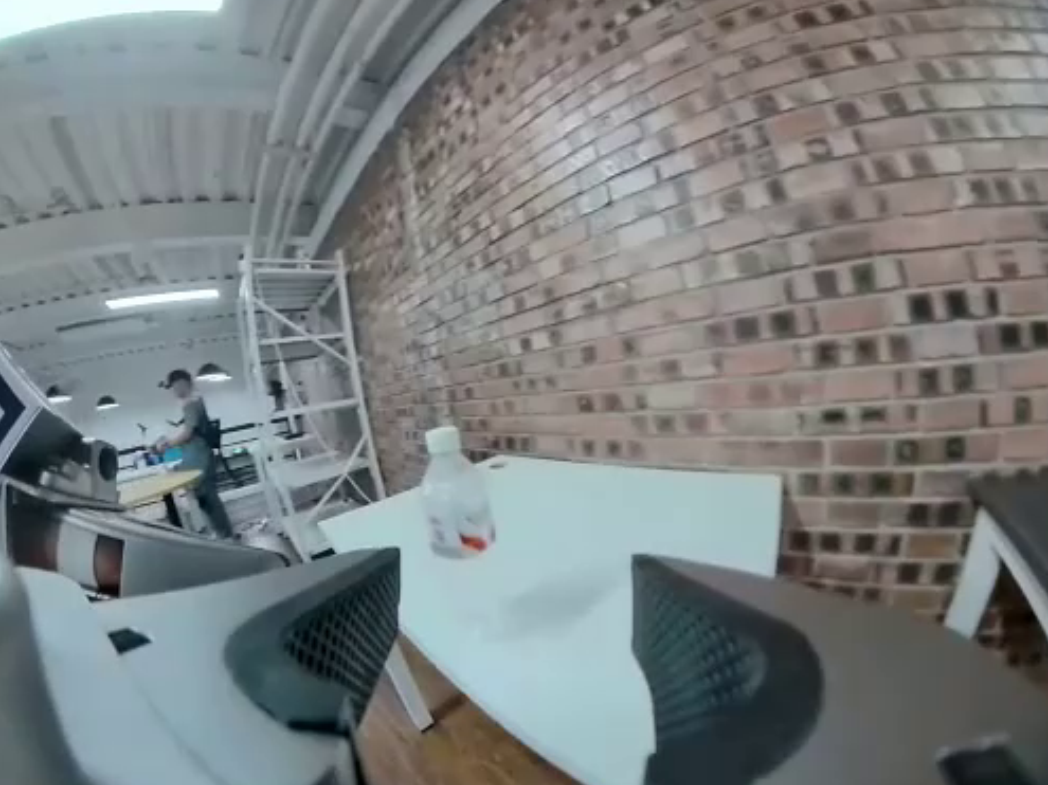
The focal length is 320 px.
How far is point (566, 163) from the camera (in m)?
0.70
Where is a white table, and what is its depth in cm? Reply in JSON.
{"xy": [610, 540], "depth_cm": 45.2}
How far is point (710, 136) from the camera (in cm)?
46.0
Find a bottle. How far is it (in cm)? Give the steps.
Location: (458, 498)
Endpoints: (441, 425), (465, 557)
Span in pixels = √((465 − 441)² + (557 − 425)²) = 134 px
Physical span ≈ 12.6 cm
Depth = focal length × physical span ÷ span in pixels = 320 × 12.6 ÷ 134 = 30.1 cm
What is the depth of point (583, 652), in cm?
25.7
